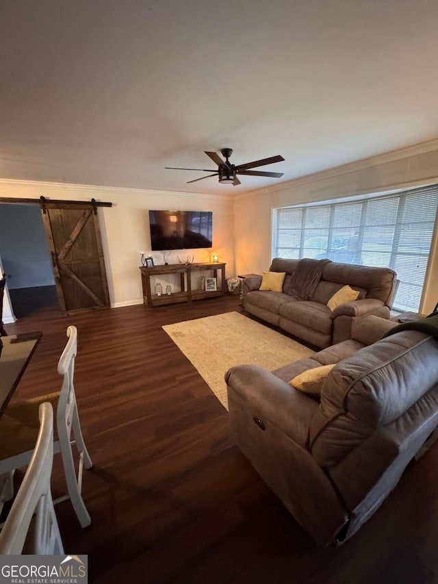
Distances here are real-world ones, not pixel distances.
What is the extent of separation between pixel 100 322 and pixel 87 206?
219cm

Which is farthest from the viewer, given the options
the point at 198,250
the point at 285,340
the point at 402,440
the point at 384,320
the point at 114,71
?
the point at 198,250

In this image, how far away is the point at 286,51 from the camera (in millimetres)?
1294

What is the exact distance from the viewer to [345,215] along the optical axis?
3.97m

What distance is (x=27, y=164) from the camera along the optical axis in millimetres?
3096

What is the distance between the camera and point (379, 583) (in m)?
1.05

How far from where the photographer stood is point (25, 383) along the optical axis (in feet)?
8.11

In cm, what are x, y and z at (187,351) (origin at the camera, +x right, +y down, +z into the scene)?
(-41, 77, 308)

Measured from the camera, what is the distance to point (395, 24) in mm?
1138

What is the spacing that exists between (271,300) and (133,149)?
273 cm

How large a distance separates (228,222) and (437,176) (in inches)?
162

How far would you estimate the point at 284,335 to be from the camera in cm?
352

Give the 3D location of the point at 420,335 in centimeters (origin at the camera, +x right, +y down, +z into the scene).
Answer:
(100, 21, 117)

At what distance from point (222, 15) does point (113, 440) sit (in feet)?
8.56

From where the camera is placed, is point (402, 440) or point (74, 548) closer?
point (402, 440)

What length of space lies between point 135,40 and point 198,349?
110 inches

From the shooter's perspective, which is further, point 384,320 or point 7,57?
point 384,320

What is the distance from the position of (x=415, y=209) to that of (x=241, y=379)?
11.0 ft

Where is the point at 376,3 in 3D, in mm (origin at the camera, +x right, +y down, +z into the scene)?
(685, -1254, 1026)

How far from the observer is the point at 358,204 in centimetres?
377

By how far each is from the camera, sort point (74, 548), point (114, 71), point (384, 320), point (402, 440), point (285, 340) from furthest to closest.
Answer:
point (285, 340), point (384, 320), point (114, 71), point (74, 548), point (402, 440)

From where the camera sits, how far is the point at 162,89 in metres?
1.60

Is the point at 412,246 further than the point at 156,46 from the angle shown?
Yes
